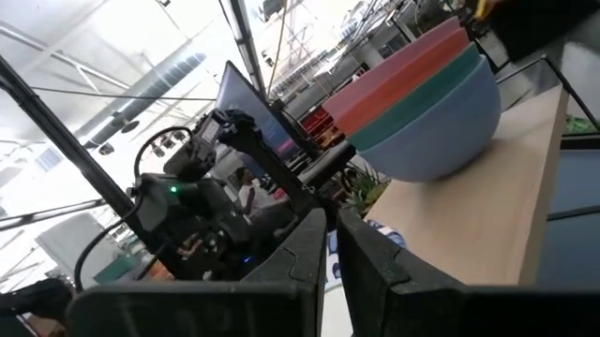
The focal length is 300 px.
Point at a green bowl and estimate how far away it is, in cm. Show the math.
Position in the image: (434, 89)
Endpoints: (411, 92), (426, 111)
Span in the image = √((426 − 411)² + (111 − 92)²) = 24 px
Physical span ≈ 2.0 cm
Distance from the camera = focal length × physical span ÷ span in the image = 300 × 2.0 ÷ 24 = 25.0 cm
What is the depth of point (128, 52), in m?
3.143
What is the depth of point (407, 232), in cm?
26.8
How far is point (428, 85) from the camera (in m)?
0.242
